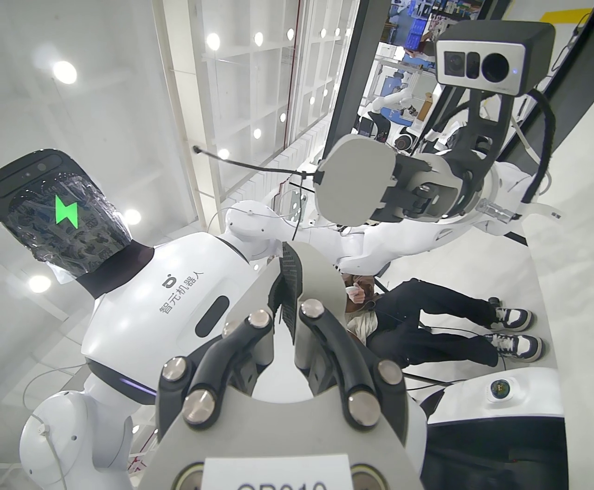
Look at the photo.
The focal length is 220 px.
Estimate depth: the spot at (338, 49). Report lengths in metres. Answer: 4.63 meters
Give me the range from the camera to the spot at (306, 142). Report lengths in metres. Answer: 5.29 meters
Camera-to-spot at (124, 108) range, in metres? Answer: 2.38 meters
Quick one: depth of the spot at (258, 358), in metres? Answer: 0.08 meters
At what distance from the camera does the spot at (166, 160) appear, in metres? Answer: 3.08 meters
